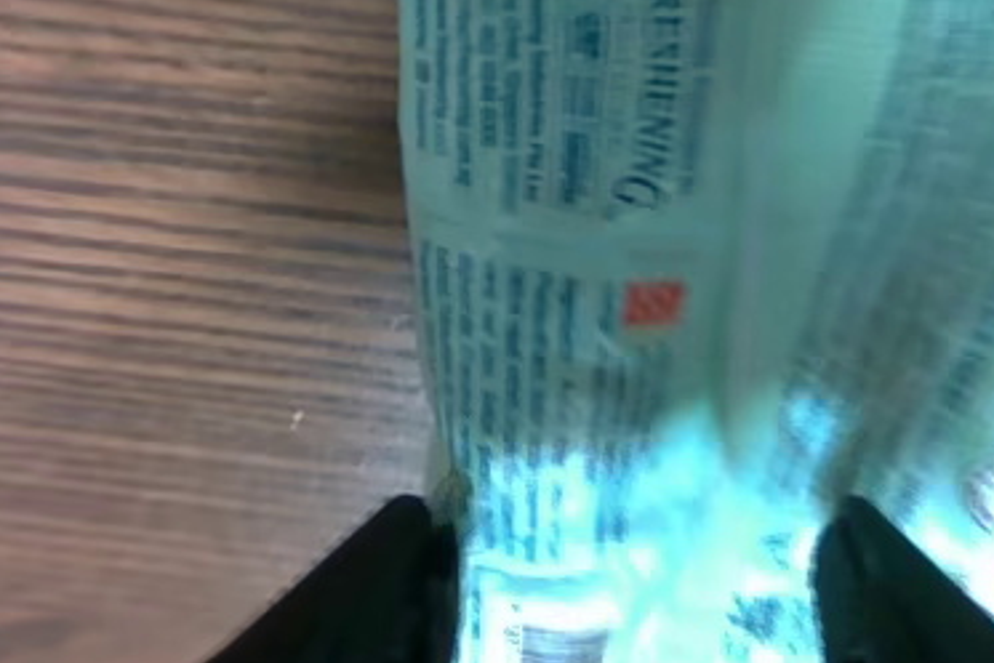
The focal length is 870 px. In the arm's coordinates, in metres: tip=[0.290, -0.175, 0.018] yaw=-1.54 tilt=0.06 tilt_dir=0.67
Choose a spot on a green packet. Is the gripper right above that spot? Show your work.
Green packet: at (840, 27)
Spot straight below the gripper: (601, 547)
Offset right in the image ≈ 0.021 m
Offset up in the image ≈ 0.056 m
Image right, in the arm's axes = (cos(yaw), sin(yaw)) = (cos(-1.54), sin(-1.54)) = (0.031, -1.000)
Image up, in the arm's axes = (-sin(yaw), cos(yaw)) = (1.000, 0.031)
Move = offset right × image right + offset up × image up = 0.021 × (0.031, -1.000) + 0.056 × (1.000, 0.031) = (0.057, -0.019) m
Target = tip + move = (0.290, -0.175) + (0.057, -0.019) = (0.347, -0.194) m
Distance to move = √(0.057² + (-0.019)²) = 0.060 m
Lined up (within 0.02 m)? 0.060 ≥ 0.02, so no
